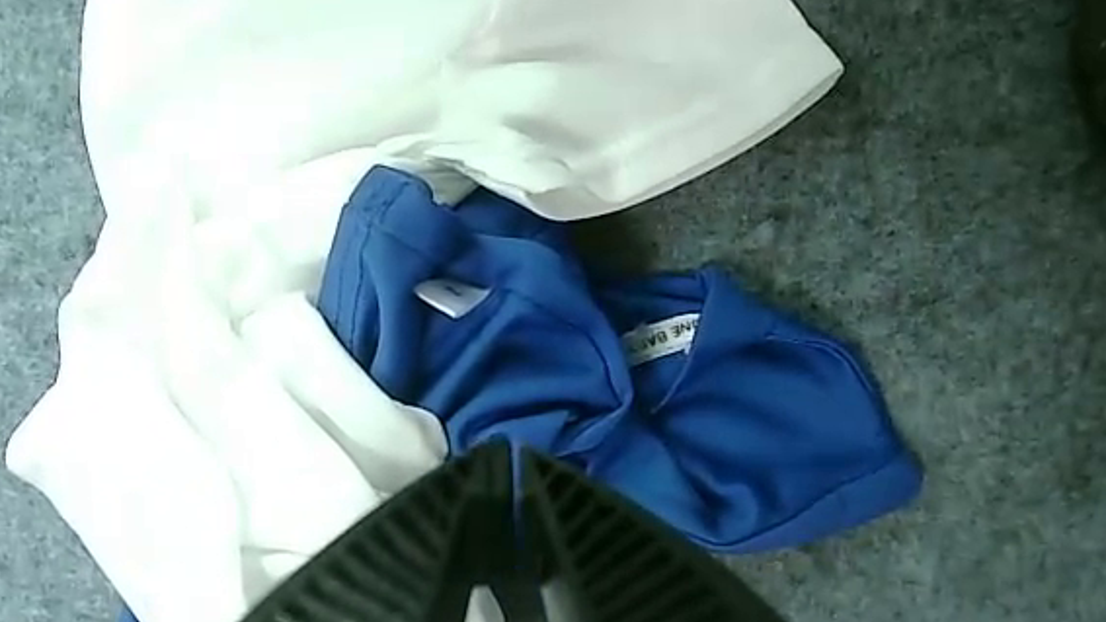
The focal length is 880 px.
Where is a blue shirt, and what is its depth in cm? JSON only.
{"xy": [584, 385], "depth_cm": 23.1}
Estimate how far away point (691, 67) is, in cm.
24.1
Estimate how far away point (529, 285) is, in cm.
22.2
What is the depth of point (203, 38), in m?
0.252
